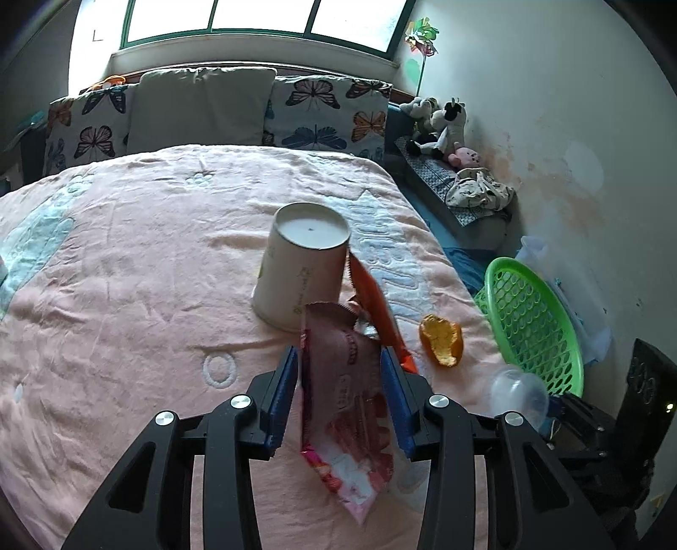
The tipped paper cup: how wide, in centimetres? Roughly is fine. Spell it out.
six centimetres
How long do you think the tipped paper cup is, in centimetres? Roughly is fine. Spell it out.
ten centimetres
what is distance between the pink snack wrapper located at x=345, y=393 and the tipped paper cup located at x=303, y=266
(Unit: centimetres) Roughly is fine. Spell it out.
eight centimetres
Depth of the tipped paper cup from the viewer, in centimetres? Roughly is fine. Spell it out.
sixteen centimetres
